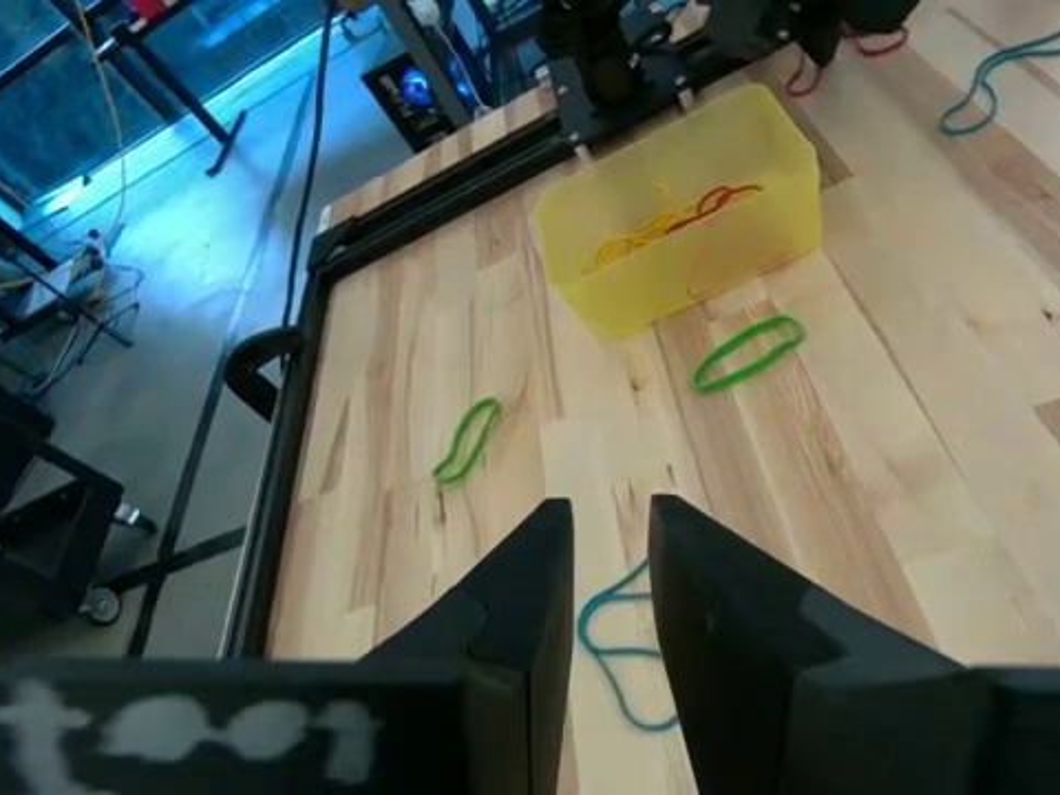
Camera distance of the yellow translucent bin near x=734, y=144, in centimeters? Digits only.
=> 53.8
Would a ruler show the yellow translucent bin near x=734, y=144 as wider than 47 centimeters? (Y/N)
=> N.
